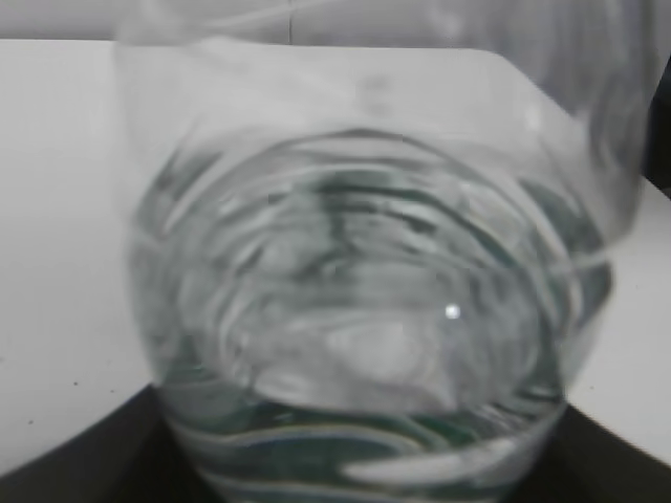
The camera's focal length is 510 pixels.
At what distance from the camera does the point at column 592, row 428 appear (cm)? 8.0 centimetres
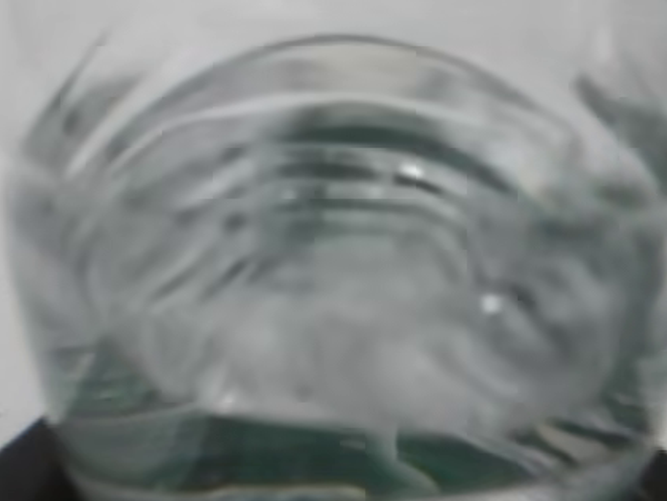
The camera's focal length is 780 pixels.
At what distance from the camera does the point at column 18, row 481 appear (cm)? 8.3 centimetres
